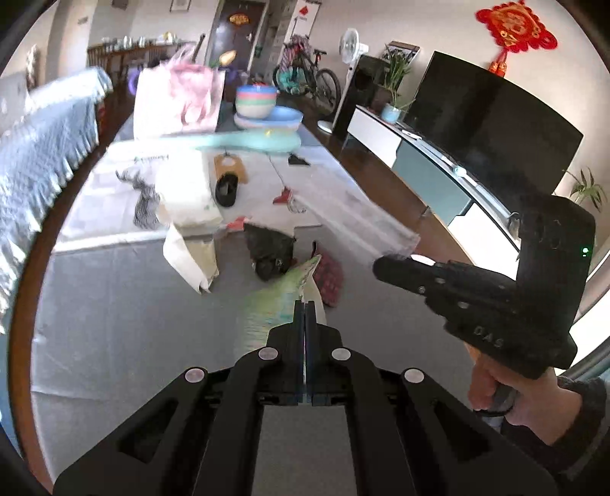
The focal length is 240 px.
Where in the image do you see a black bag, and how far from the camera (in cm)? (271, 248), 25.7 centimeters
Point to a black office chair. No black office chair in this image.
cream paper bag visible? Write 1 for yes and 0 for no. 1
